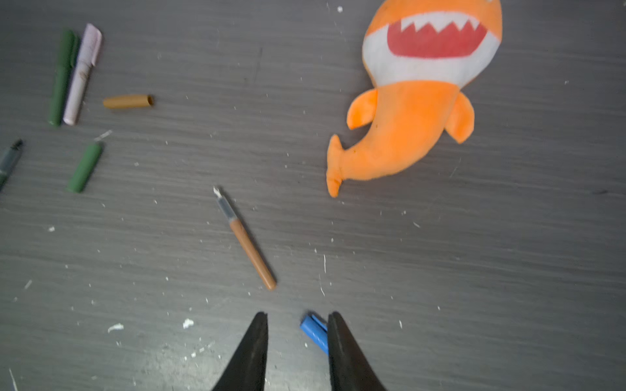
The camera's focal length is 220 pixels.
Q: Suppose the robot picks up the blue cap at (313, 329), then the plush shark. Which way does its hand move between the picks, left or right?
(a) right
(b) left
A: a
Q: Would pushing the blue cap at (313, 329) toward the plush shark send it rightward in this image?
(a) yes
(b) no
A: a
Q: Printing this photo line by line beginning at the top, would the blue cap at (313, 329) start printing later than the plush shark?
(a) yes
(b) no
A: a
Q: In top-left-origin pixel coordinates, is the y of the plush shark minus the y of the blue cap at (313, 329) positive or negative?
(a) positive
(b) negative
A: b
